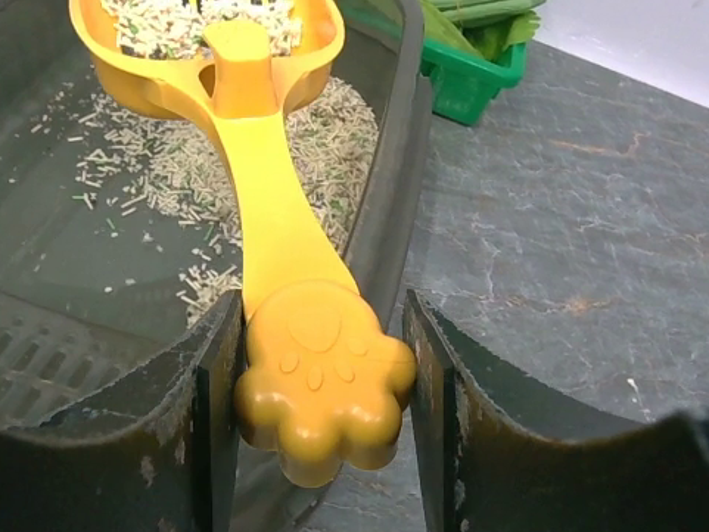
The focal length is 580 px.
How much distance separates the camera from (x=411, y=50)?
0.315 meters

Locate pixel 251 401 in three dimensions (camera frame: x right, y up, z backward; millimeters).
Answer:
(-21, -27, -115)

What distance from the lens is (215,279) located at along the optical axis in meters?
0.315

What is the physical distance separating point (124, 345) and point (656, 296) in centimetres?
35.3

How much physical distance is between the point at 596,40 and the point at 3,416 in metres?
0.636

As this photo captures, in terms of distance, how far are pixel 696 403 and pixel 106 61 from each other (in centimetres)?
37.1

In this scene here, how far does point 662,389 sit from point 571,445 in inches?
14.00

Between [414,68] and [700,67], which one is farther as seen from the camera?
[700,67]

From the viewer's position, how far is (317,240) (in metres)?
0.147

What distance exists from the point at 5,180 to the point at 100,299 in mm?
99

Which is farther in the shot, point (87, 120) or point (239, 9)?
point (87, 120)

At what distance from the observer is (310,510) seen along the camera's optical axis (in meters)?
0.208

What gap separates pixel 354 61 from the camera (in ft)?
1.304

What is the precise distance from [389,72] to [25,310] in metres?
0.268

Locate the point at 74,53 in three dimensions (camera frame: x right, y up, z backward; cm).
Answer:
(-19.2, 14.5, -37.9)

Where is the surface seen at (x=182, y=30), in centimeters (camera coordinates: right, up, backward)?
(-7.3, 9.9, -23.5)

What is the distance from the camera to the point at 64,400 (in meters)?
0.192

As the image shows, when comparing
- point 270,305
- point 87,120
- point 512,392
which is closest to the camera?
point 512,392

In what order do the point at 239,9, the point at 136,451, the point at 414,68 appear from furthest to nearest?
the point at 414,68 > the point at 239,9 > the point at 136,451

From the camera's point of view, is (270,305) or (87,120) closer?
(270,305)

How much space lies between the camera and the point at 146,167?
0.349m

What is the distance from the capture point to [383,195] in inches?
10.43

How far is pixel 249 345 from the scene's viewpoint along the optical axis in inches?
4.91
